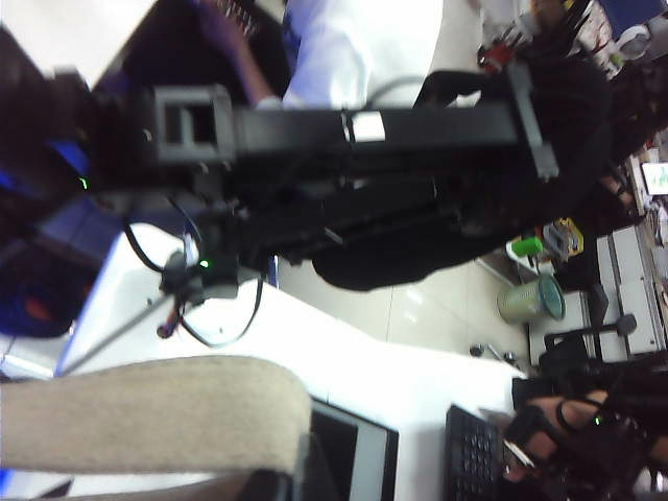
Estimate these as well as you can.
In this photo, of the spot at (19, 235) and the spot at (588, 146), the more distant one is the spot at (588, 146).
Of the spot at (451, 29) and the spot at (599, 267), the more remote from the camera is the spot at (451, 29).
The spot at (630, 225) is at a depth of 308 centimetres.
In camera coordinates, the spot at (579, 249) has a depth of 305 centimetres.
The vector from the spot at (630, 225) to the spot at (388, 33) has a length of 295 centimetres.
From where the picture was taken, the spot at (388, 33) is about 75 centimetres away.
